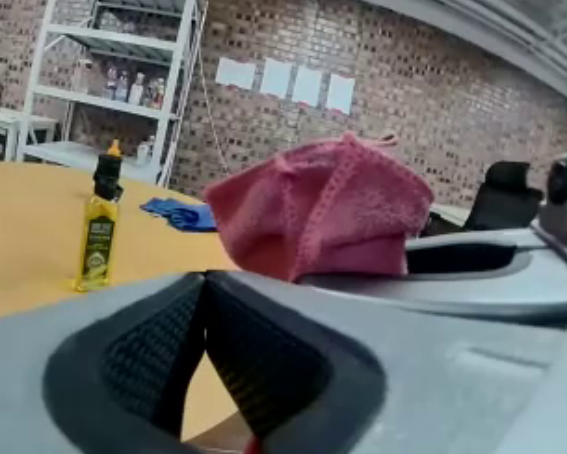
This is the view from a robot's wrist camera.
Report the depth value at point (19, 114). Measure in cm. 149.4 cm
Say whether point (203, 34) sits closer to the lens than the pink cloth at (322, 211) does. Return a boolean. false
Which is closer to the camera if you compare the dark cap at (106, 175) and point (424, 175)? the dark cap at (106, 175)
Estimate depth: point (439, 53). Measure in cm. 228.1 cm
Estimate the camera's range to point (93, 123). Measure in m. 1.828 m
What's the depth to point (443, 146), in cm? 259.2 cm
